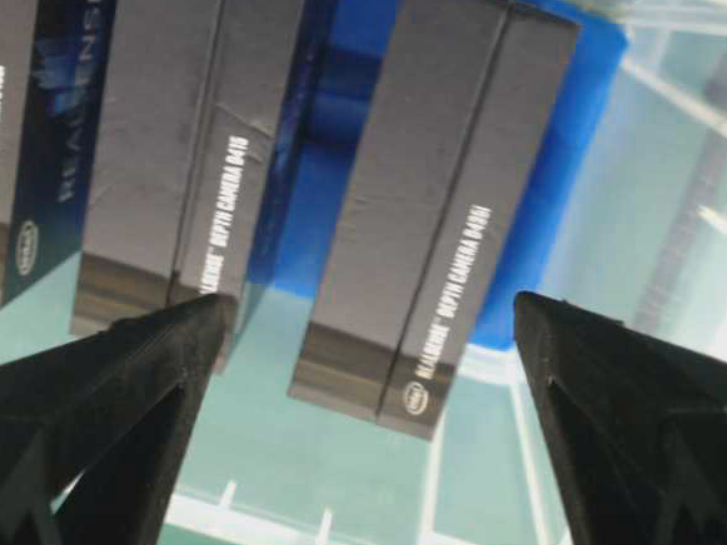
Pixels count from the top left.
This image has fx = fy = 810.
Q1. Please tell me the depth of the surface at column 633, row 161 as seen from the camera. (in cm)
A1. 28.4 cm

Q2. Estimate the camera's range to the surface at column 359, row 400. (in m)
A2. 0.282 m

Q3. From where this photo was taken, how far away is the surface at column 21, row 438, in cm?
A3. 9.0 cm

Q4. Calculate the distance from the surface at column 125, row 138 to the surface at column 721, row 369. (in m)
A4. 0.206 m

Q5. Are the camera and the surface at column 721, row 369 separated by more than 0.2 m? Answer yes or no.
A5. no

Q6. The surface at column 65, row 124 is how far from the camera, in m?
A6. 0.303 m

